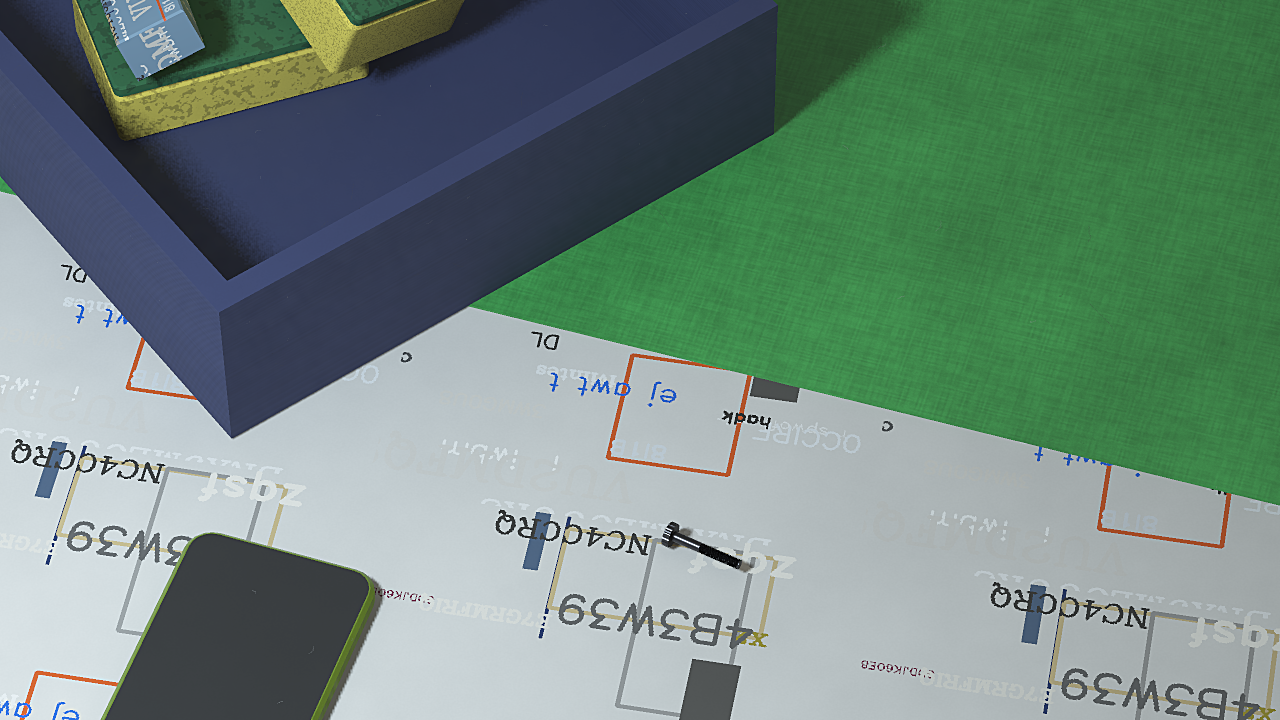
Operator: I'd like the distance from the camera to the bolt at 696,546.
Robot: Approximately 1.87 m.
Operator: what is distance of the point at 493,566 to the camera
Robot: Close to 1.88 m.
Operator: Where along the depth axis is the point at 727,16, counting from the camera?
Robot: 1.95 m.
